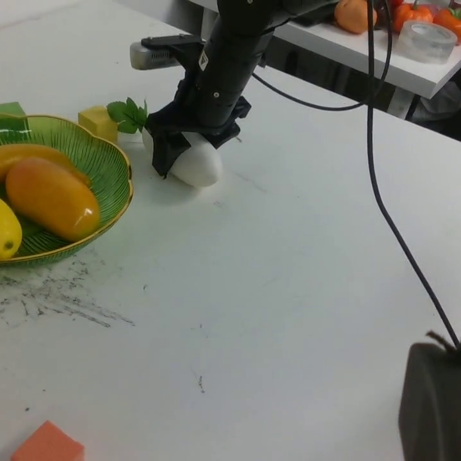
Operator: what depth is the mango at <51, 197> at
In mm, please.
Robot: 560 mm
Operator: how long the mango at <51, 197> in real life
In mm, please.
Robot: 104 mm
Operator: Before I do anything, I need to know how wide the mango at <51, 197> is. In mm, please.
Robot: 60 mm
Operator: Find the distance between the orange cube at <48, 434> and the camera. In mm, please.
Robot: 399 mm
